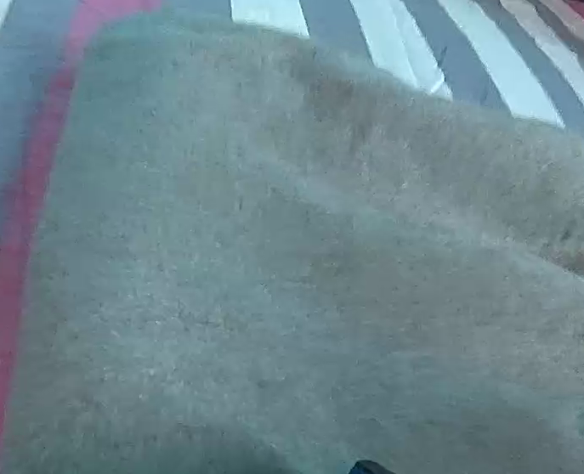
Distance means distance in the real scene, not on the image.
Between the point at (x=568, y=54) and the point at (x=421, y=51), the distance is 24.3 centimeters.
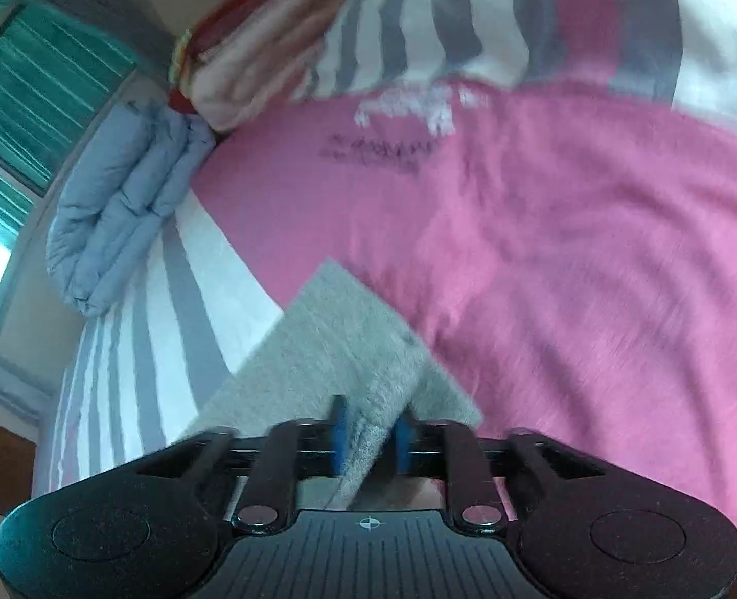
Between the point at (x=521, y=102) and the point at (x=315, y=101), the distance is 37.3 centimeters.
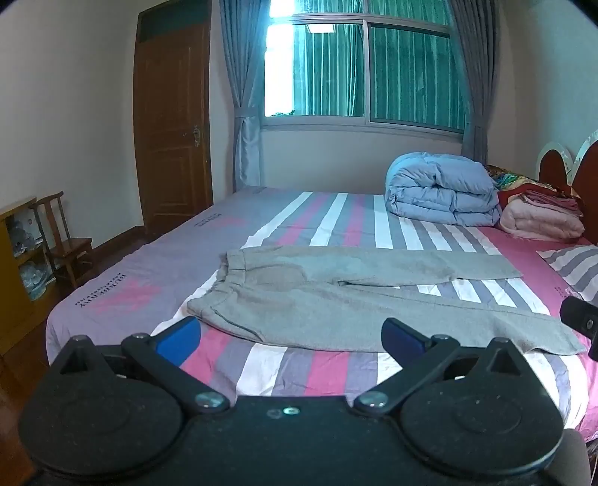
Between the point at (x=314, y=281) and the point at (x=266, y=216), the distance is 55.8 centimeters.
